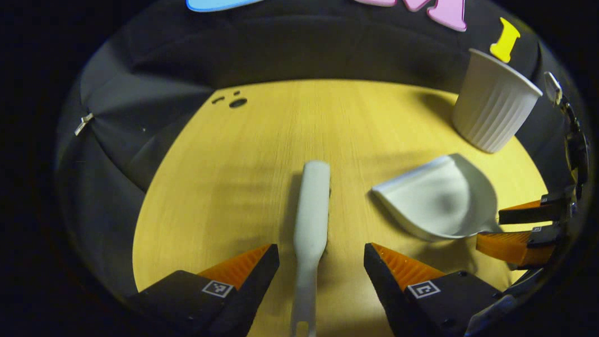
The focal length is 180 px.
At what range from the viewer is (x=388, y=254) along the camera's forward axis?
0.11m

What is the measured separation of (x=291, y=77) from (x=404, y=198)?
503 mm

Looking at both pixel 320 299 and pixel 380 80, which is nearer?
pixel 320 299

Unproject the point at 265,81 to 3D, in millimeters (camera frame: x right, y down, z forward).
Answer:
(-118, -323, 522)

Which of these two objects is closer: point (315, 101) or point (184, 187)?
point (184, 187)

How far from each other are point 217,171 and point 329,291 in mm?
287

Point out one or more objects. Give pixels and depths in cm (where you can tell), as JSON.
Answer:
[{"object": "small white broom", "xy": [311, 226]}, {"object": "yellow wooden desktop", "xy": [229, 187], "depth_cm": 28.8}]

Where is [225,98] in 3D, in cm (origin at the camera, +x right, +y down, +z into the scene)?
(-24.5, -25.4, 50.6)

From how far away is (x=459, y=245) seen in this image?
0.541 feet

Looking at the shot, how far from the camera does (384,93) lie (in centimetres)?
43.5

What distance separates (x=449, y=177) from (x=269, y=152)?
34.0 cm

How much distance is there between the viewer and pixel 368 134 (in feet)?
1.10

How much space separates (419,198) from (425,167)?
0.221 ft

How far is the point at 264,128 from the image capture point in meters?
0.38

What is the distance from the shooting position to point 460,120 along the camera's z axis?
284mm

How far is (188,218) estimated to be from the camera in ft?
0.83

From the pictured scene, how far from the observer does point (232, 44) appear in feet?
1.14

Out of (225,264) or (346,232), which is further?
(346,232)
